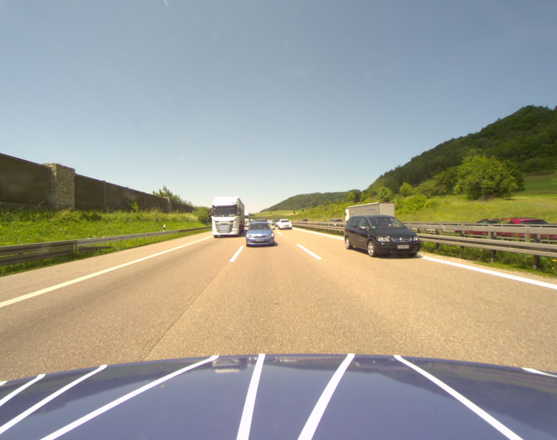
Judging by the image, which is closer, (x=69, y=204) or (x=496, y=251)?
(x=496, y=251)

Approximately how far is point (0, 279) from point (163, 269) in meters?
4.89

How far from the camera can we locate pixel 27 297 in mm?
5914

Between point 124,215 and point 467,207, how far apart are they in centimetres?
4907

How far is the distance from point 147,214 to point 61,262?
21.7 meters

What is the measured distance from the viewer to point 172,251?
48.9ft

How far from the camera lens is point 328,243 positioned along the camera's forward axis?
17.2 m

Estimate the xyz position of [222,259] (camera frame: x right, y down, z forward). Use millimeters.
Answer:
(-2519, 1721, 11455)

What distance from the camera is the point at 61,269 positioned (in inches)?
376

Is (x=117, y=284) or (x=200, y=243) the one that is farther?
(x=200, y=243)

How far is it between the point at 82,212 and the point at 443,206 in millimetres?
56170

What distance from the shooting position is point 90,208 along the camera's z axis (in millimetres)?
22806

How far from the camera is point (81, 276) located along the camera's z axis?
27.2 ft

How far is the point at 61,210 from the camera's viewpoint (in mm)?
18331

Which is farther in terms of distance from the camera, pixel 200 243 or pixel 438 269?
pixel 200 243

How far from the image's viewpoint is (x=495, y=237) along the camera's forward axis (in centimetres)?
984

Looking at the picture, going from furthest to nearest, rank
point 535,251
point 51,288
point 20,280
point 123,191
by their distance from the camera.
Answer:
1. point 123,191
2. point 20,280
3. point 535,251
4. point 51,288

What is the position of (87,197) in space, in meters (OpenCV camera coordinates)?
(-16.97, -1.97, 22.37)

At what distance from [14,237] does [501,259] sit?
66.9 feet

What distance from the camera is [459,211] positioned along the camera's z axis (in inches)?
1745

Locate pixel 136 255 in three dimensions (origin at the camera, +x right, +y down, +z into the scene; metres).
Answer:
(-7.52, 1.87, 13.44)

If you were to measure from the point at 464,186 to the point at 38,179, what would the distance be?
8667 centimetres

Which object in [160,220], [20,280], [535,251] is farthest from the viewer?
[160,220]
